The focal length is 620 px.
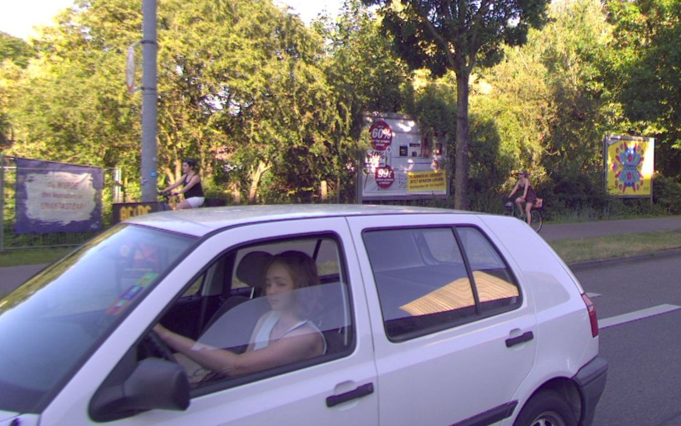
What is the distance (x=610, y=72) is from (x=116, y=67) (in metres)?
13.8

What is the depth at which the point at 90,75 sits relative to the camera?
14.6 m

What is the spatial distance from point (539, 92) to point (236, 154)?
11614 millimetres

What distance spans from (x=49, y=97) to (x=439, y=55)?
910 cm

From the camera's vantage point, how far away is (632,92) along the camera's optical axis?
658 inches

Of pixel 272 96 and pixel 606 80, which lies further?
pixel 606 80

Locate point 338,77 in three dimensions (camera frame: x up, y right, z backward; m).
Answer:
(3.74, -0.02, -17.86)

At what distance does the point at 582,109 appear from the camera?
2202 centimetres

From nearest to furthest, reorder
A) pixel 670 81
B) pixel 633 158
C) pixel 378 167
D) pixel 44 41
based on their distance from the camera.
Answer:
pixel 670 81
pixel 44 41
pixel 378 167
pixel 633 158

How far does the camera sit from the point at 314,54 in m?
16.9

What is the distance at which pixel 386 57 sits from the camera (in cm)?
1853

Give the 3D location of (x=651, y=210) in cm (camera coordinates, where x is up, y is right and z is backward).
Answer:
(7, 1298, -2455)

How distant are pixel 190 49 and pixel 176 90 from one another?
124 inches

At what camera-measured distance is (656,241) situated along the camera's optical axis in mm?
13712

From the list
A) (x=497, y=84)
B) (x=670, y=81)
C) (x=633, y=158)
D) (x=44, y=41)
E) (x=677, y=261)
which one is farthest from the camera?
(x=633, y=158)

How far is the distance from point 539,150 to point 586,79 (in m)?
4.50

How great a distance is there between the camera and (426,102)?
20.9 meters

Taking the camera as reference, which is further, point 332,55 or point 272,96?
point 332,55

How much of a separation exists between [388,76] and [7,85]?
10159 mm

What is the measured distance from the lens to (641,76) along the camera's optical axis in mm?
16056

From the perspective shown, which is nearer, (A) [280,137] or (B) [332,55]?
(A) [280,137]

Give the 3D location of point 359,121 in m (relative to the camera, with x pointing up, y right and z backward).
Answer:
(2.70, 0.60, -19.00)

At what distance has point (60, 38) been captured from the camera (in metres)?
17.5
